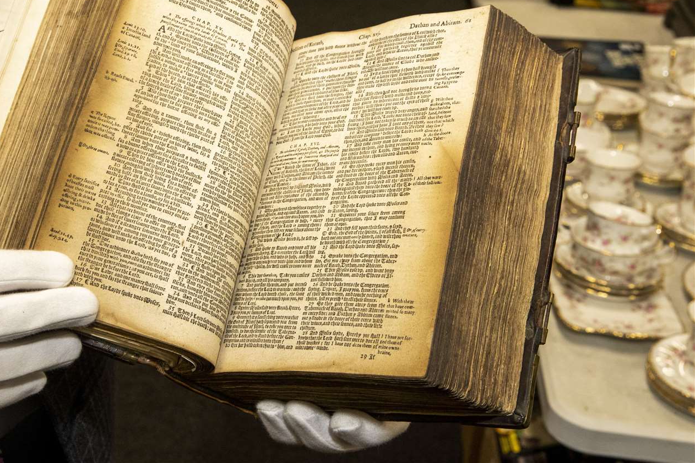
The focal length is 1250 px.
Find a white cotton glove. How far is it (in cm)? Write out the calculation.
Position in the image: (325, 428)
Edges: (259, 417), (405, 429)
Apparent size = sqrt((405 - 259)^2 + (429 - 417)^2) = 146 px
Real size ≈ 8.7 cm
Depth = focal length * real size / apparent size = 1250 * 8.7 / 146 = 74.5 cm
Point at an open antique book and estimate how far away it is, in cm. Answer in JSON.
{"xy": [251, 178], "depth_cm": 71.8}
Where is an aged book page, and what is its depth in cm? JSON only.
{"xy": [173, 148], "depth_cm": 68.6}
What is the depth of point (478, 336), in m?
0.668
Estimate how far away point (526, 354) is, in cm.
68.8
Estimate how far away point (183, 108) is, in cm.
69.3
